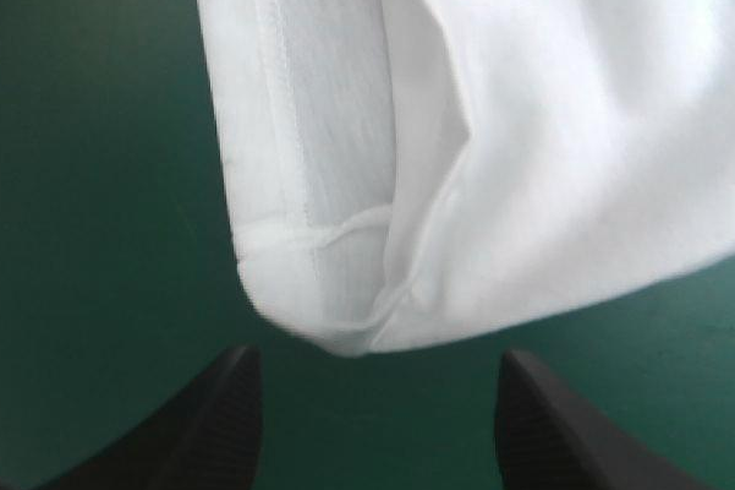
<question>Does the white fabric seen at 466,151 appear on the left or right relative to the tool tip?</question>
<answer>right</answer>
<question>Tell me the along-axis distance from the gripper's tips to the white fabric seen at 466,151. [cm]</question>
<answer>3.1</answer>
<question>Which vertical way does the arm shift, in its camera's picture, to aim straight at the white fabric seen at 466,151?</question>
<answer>up</answer>
